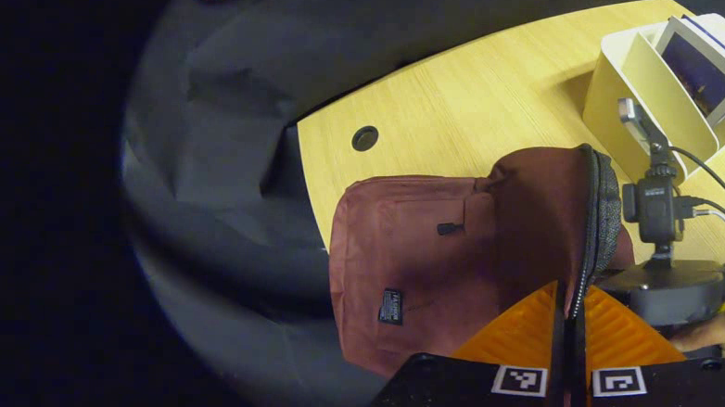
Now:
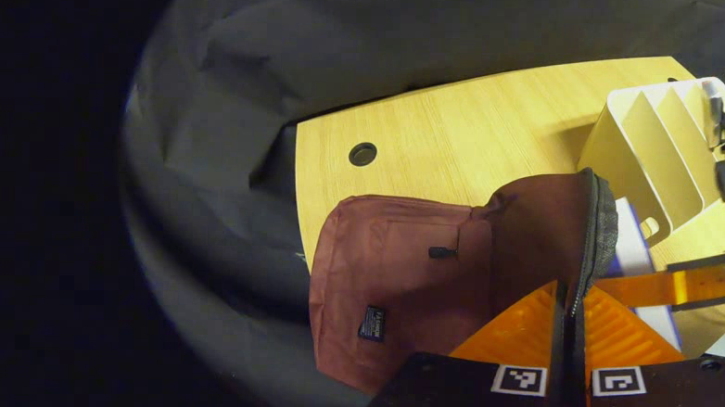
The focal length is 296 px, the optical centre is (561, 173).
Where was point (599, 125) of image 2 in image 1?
[598, 73]
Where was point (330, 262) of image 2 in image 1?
[345, 250]
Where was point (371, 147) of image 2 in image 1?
[372, 130]
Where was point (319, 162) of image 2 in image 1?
[324, 155]
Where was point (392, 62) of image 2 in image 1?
[375, 43]
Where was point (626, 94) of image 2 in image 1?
[622, 37]
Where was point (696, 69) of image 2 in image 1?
[696, 7]
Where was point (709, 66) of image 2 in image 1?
[709, 3]
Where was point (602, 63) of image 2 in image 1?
[595, 9]
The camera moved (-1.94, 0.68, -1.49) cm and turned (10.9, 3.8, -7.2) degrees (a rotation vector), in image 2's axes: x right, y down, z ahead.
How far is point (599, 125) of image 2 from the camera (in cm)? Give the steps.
In image 1: (598, 73)
Lens distortion: too large to triangulate
Depth ≈ 47.2 cm
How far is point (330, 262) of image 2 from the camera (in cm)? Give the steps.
In image 1: (345, 250)
Lens distortion: too large to triangulate
Depth ≈ 27.6 cm
